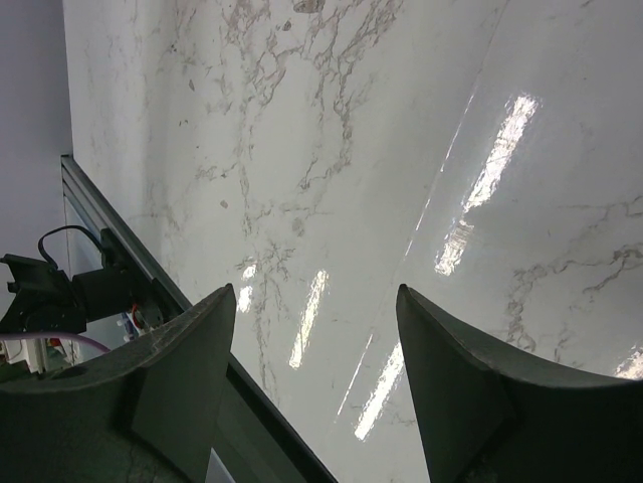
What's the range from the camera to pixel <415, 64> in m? 0.187
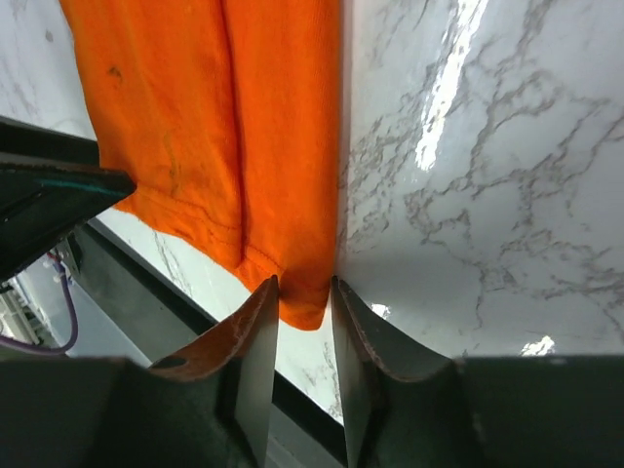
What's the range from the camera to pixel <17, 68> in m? 0.286
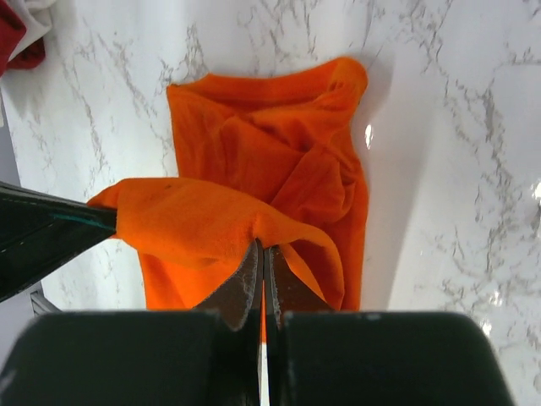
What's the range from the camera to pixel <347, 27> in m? 0.210
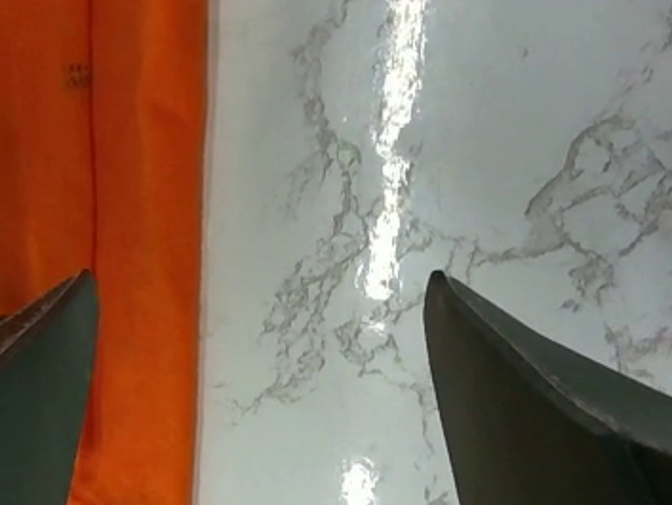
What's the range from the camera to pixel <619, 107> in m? 0.179
